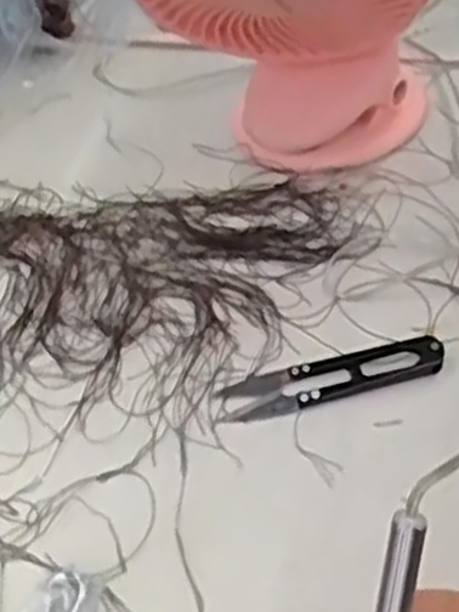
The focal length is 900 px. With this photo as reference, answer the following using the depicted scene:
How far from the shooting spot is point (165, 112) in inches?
21.28

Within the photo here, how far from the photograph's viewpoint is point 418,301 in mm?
427

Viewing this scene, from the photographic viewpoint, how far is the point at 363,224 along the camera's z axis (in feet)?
1.475

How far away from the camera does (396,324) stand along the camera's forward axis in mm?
420

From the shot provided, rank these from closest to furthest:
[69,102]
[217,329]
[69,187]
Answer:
[217,329] → [69,187] → [69,102]

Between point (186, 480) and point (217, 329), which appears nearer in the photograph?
point (186, 480)

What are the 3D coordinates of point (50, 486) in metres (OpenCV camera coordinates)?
(-0.074, 0.075, 0.378)

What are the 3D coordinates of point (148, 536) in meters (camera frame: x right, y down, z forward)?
(-0.032, 0.090, 0.358)

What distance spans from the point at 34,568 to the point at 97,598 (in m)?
0.031

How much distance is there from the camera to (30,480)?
0.381 meters

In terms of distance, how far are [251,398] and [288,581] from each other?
0.274 ft

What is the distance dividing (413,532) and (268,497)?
150mm

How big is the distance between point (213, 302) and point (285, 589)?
0.146m

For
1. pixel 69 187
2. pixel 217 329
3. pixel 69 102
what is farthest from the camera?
pixel 69 102

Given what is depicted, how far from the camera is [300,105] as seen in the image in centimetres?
50.1

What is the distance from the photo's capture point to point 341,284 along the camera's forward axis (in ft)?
1.425

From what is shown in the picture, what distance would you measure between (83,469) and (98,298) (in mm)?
94

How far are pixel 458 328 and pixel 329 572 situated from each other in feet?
0.434

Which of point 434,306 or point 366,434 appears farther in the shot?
point 434,306

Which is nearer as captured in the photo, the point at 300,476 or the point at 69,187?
the point at 300,476

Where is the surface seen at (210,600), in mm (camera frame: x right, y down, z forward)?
(-7, 111, 342)

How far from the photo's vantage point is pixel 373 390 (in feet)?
1.287

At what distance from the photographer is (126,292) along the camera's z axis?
445 mm
